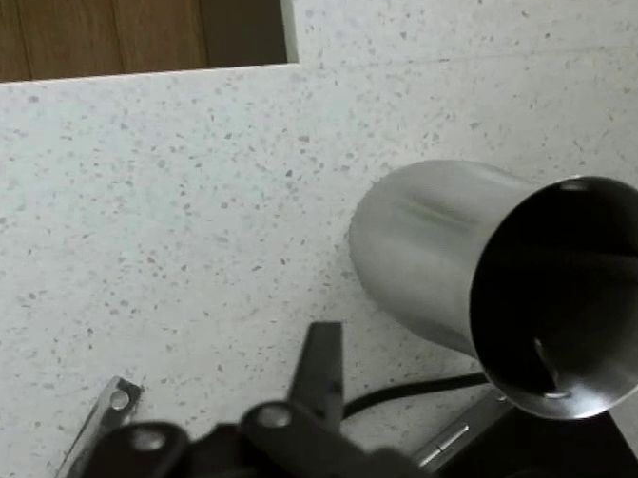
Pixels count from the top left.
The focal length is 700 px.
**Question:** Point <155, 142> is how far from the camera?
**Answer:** Around 13.4 in.

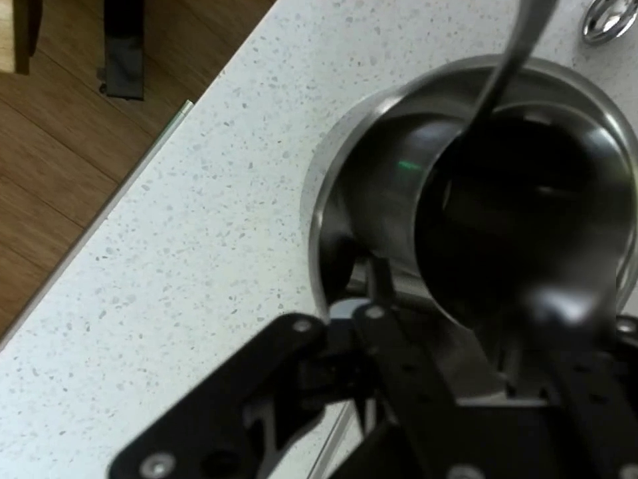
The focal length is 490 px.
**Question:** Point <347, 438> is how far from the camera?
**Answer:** Around 14.0 in.

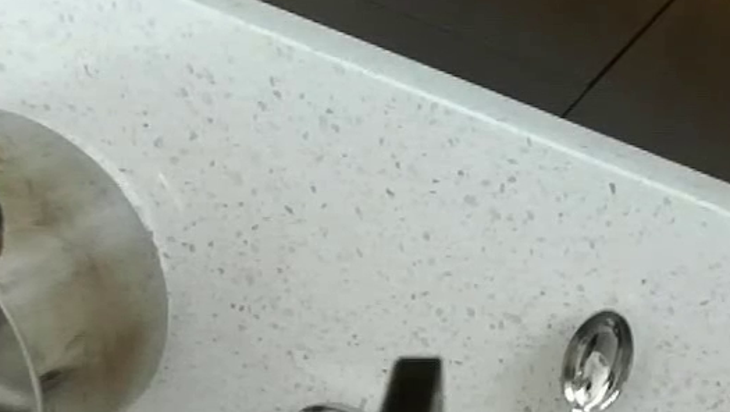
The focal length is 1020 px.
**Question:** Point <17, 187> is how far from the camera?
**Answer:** Around 16.6 in.

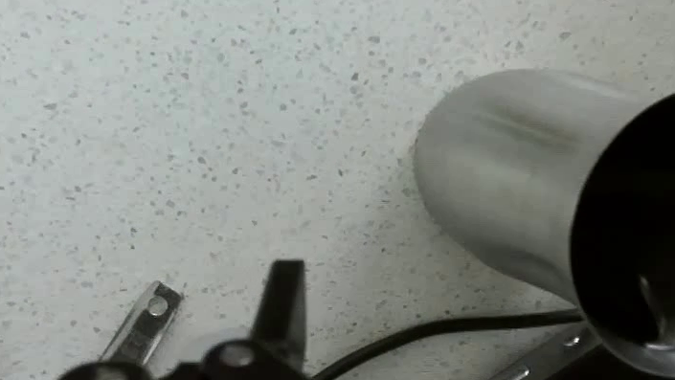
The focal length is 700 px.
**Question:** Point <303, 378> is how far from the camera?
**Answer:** Around 4.3 in.

